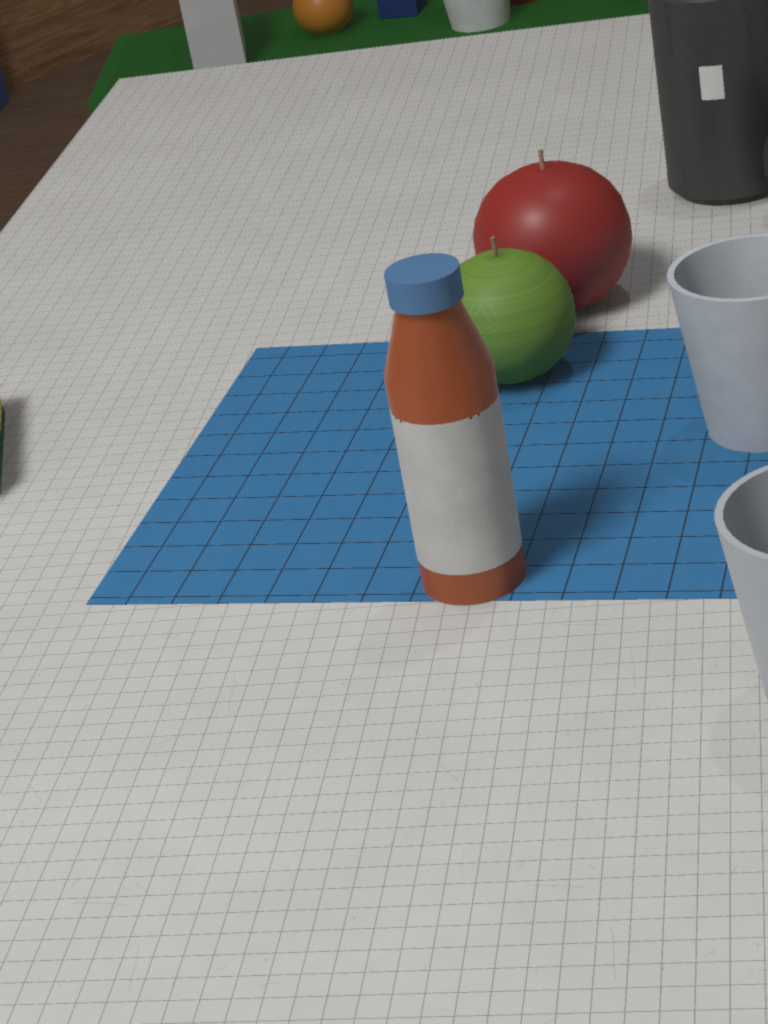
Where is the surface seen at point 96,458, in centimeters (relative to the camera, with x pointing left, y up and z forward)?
(14.5, 2.7, 105.5)

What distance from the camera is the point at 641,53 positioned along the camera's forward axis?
4.846 feet

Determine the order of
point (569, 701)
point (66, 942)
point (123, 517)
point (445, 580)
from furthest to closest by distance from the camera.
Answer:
point (123, 517) → point (445, 580) → point (569, 701) → point (66, 942)

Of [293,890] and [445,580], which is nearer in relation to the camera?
[293,890]

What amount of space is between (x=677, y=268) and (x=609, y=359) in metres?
0.12

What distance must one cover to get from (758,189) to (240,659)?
49.3cm

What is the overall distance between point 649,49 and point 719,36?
13.28 inches

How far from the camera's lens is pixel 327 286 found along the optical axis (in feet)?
3.94

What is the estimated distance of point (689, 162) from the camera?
1.20m

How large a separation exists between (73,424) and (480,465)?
12.73 inches

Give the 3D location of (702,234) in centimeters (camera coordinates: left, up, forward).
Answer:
(-17.8, 15.5, 117.5)

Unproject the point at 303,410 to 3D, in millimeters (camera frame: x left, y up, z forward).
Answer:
(41, 51, 1061)

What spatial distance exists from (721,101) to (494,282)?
23.9cm

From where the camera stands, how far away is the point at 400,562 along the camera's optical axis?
912mm

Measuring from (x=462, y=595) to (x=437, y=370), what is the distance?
102 millimetres

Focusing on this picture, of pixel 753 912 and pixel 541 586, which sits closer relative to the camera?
pixel 753 912

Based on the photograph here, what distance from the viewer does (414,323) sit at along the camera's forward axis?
0.82 metres

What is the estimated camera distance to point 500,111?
1419 mm

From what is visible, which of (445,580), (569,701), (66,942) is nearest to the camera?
(66,942)

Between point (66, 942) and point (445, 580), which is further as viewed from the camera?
point (445, 580)

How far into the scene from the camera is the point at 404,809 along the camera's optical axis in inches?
29.85

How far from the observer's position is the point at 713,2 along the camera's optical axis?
1.14 metres

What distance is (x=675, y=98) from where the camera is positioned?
1.18 m
